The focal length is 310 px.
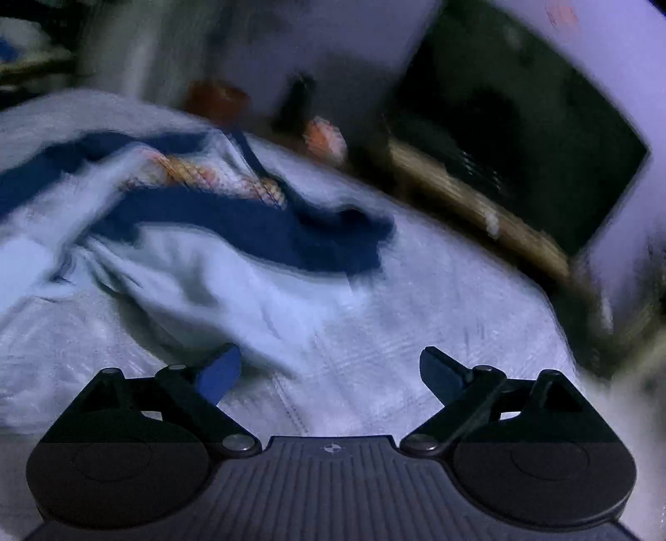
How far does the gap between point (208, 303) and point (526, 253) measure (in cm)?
99.8

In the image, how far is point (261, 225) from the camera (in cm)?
28.8

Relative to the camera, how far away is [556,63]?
609mm

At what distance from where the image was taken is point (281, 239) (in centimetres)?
28.7

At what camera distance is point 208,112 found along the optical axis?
825mm

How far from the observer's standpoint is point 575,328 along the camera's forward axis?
98.5 cm

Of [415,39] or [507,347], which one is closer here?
[507,347]

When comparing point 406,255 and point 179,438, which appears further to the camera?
point 406,255

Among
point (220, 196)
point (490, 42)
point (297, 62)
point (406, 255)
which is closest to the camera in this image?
point (220, 196)

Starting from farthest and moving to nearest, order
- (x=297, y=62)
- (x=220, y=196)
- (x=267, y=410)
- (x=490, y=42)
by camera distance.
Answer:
(x=297, y=62), (x=490, y=42), (x=220, y=196), (x=267, y=410)

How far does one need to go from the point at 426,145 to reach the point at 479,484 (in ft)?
3.369

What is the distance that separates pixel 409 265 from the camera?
36.1 cm

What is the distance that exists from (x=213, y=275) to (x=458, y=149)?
37.47 inches

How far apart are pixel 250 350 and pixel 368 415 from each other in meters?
0.088

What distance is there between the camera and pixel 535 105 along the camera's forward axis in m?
0.727

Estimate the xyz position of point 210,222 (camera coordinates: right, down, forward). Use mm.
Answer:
(-109, -53, 254)

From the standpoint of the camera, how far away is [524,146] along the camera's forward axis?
0.821 metres

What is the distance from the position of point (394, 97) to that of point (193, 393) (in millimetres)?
1006

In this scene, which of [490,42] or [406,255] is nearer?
[406,255]

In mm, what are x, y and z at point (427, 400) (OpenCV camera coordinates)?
(72, 91, 220)

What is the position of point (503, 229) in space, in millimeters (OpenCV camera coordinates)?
(529, -165, 860)

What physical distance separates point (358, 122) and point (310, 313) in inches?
44.61

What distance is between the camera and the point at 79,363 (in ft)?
0.440
